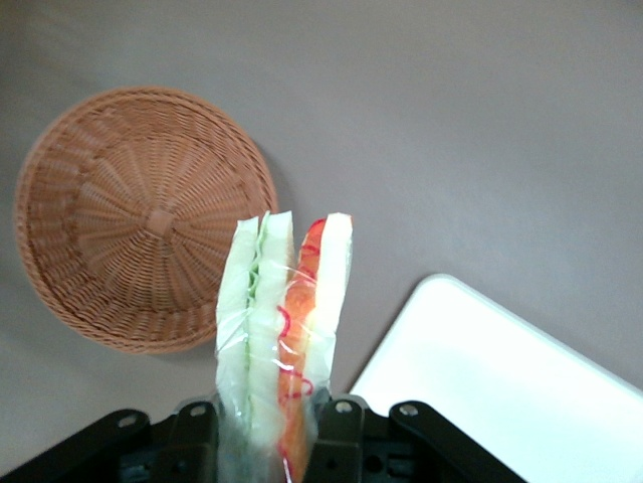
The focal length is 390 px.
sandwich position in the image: (283, 322)
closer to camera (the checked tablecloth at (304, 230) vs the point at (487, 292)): Not in this picture.
